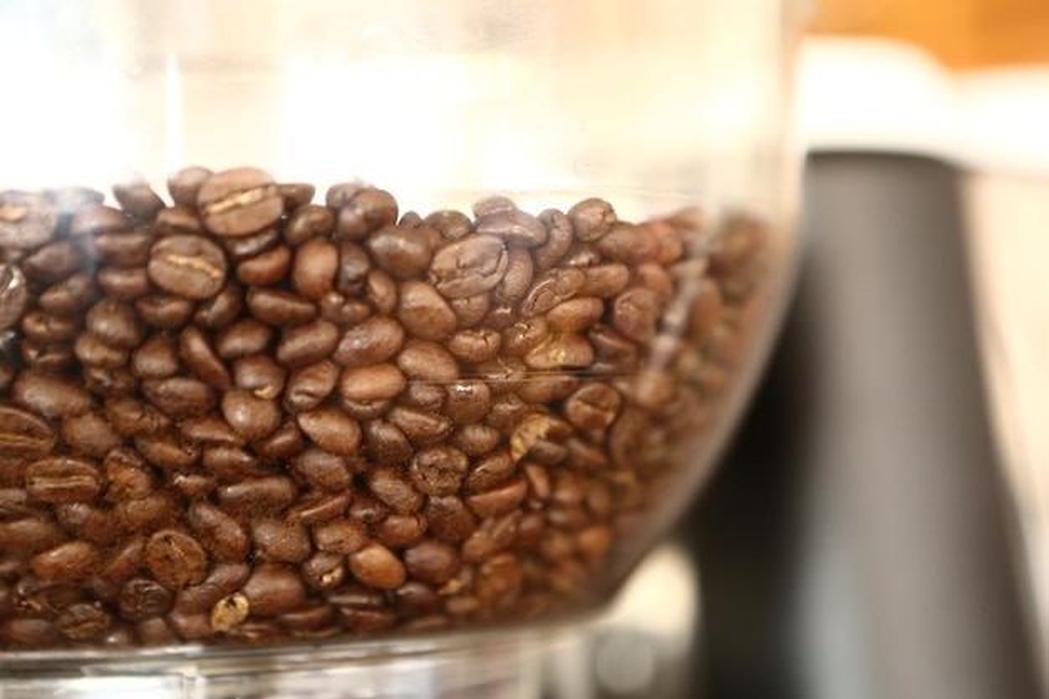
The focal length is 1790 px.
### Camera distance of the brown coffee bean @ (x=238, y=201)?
0.230 metres from the camera.

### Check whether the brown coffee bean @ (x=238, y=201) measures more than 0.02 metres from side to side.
no

